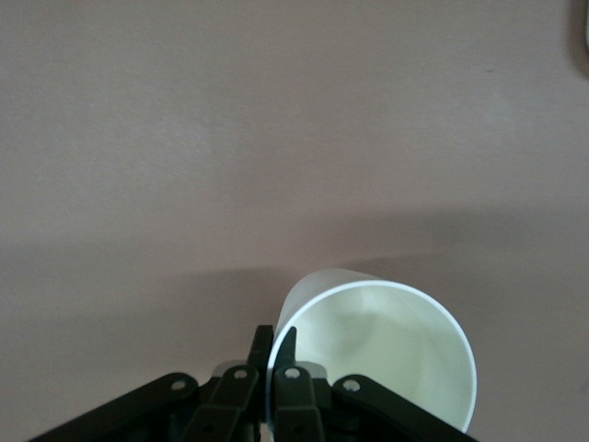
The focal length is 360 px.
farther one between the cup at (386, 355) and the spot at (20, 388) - The spot at (20, 388).
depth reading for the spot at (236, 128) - 252 mm.
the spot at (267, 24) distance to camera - 245 mm.
